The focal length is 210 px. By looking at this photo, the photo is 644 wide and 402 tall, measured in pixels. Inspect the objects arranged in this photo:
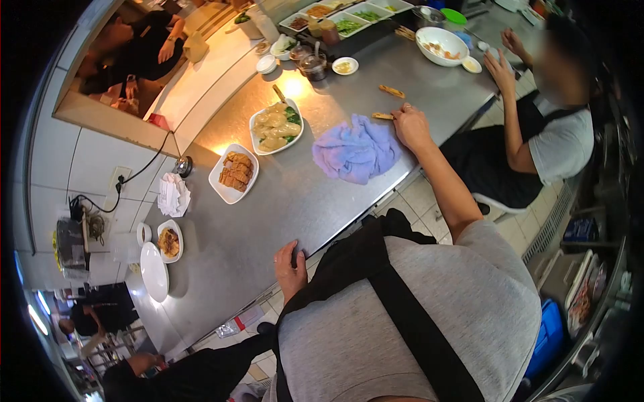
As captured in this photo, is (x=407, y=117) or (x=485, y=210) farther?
(x=485, y=210)

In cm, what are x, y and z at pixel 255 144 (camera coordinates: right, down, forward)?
(-19.8, -18.3, 51.0)

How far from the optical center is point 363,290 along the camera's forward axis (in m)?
0.223

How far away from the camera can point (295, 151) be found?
52.7 centimetres

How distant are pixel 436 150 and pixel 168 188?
77.4 cm

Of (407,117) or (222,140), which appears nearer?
(407,117)

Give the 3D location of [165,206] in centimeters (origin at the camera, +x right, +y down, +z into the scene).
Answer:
(-56.3, -1.9, 54.6)

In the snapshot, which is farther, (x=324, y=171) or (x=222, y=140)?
(x=222, y=140)

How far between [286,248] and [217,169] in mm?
309

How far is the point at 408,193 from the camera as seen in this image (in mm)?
1217

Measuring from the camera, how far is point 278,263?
0.456 m

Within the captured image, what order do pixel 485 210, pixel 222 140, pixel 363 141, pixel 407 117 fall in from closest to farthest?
pixel 407 117, pixel 363 141, pixel 222 140, pixel 485 210

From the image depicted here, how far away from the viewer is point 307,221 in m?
0.506

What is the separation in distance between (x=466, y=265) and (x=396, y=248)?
9.0cm

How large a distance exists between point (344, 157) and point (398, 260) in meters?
0.298

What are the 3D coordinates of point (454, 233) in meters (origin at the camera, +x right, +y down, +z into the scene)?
(0.250, 0.042, 0.352)

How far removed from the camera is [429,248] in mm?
218

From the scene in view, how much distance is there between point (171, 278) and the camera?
2.002 feet

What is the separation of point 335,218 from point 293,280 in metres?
0.173

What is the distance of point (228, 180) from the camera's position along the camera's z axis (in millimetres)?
501

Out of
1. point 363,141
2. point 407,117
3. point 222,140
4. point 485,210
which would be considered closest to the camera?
point 407,117

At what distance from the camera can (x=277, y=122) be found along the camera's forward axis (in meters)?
0.452

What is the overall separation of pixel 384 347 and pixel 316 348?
3.18 inches
